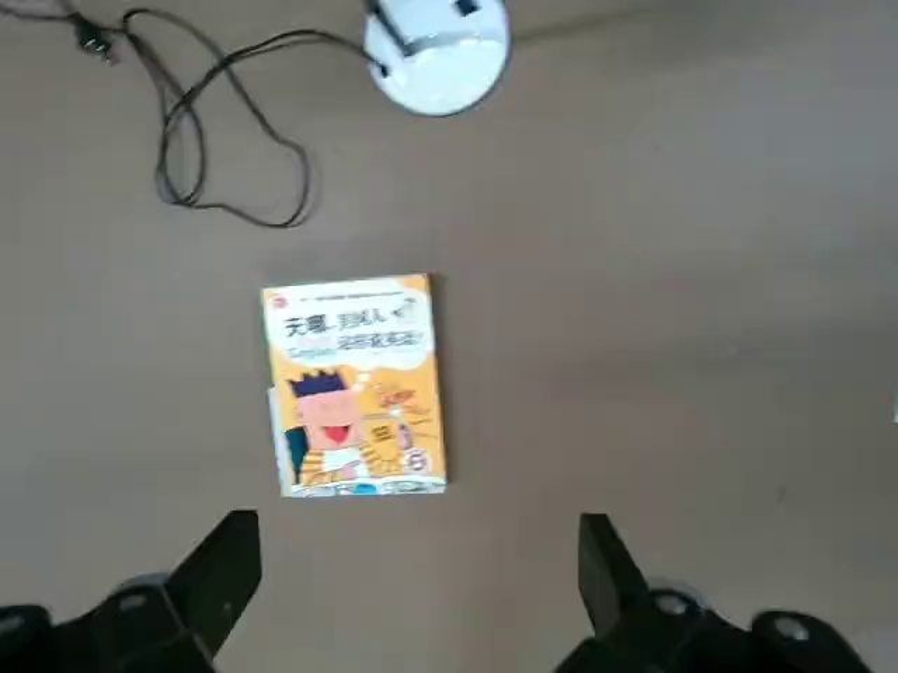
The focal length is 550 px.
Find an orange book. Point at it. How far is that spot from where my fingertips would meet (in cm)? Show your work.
Where the fingertips would meet: at (422, 520), depth ≈ 15.6 cm
Orange book: at (354, 393), depth ≈ 58.7 cm
Ahead = object depth - fingertip depth = 58.7 - 15.6 = 43.1 cm
Right of the fingertips ≈ -9.6 cm
Down from the fingertips ≈ 0.2 cm
Distance = sqrt(ahead^2 + right^2 + down^2) = sqrt(43.1^2 + (-9.6)^2 + 0.2^2) = 44.2 cm
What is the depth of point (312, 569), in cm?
65.3
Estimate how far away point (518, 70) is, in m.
0.546
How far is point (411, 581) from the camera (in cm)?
64.6
